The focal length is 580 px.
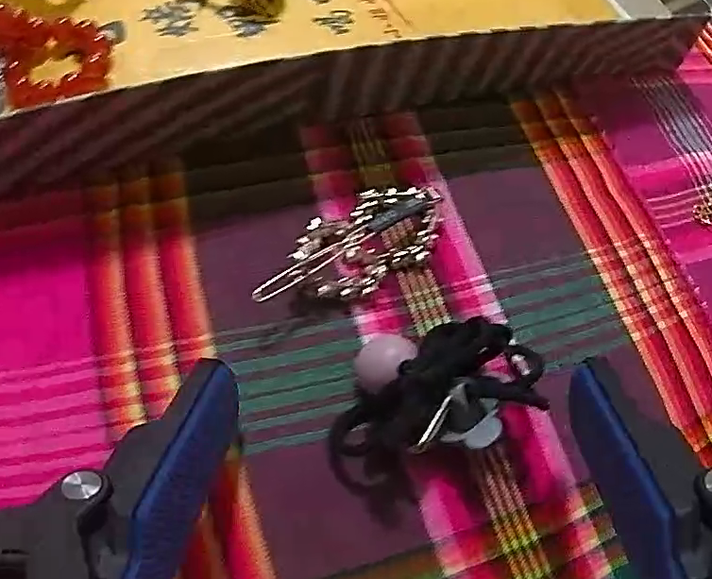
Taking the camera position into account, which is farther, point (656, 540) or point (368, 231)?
point (368, 231)

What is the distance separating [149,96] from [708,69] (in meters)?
0.25

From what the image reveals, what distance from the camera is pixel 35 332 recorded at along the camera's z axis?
0.13 meters

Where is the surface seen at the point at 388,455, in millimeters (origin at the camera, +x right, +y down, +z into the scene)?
(7, 40, 134)

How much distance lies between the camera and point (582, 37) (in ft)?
0.56

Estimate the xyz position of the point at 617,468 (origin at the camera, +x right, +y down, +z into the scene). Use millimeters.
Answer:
(44, 32, 89)

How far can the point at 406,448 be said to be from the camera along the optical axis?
123 mm

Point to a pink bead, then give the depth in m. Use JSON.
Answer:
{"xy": [385, 364], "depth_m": 0.132}

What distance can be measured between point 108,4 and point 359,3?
9.7 centimetres

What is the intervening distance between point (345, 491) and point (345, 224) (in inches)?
2.78

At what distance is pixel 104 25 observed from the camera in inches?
7.07

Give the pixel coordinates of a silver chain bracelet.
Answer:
[363, 256]

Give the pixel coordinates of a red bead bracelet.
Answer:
[51,53]

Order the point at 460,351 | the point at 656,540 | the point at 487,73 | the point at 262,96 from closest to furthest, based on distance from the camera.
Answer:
the point at 656,540 → the point at 460,351 → the point at 262,96 → the point at 487,73

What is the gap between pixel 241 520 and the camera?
0.12m

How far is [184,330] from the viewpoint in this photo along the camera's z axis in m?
0.14

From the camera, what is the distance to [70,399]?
0.13m

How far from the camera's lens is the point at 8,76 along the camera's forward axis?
158 mm

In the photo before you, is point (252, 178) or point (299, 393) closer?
point (299, 393)

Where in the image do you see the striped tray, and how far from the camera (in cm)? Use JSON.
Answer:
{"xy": [257, 90], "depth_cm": 14.7}

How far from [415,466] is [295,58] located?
0.10m
